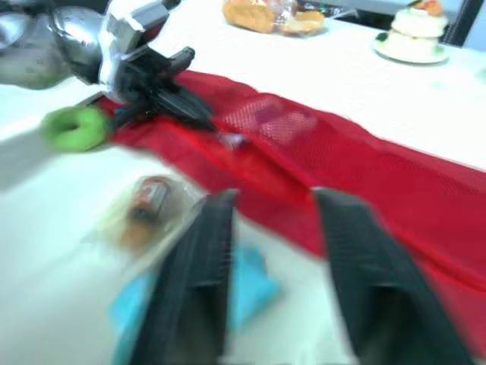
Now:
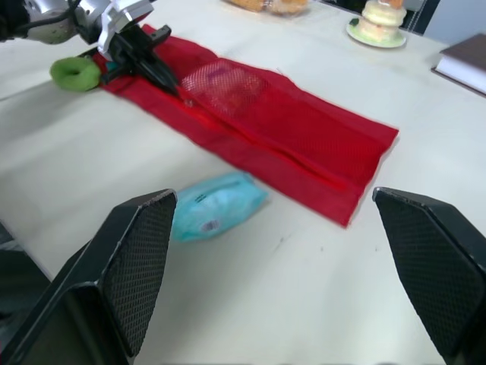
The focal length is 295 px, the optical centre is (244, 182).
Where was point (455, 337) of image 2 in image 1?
on the gripper
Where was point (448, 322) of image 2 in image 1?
on the gripper
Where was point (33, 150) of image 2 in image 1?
out of view
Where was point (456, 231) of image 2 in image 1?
on the gripper
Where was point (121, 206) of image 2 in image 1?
on the gripper
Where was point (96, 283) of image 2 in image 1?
on the gripper
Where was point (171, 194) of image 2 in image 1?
on the gripper
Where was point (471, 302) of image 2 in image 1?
on the gripper
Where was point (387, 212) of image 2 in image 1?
on the gripper
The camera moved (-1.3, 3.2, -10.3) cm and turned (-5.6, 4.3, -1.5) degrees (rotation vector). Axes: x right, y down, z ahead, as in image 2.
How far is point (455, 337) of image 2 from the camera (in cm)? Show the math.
Match in image 1: it moves with the camera, so can't triangulate
Depth ≈ 6.4 cm
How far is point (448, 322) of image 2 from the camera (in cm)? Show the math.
Match in image 1: it moves with the camera, so can't triangulate
Depth ≈ 6.6 cm
